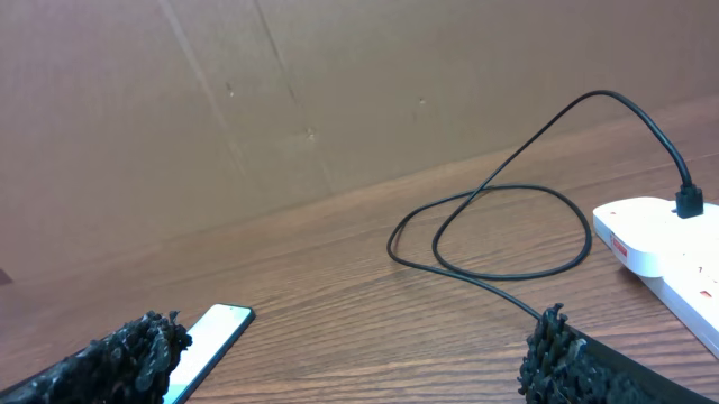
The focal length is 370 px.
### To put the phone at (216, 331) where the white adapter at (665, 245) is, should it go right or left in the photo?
right

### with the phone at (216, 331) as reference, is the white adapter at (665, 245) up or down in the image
up

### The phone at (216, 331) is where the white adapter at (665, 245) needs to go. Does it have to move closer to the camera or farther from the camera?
farther

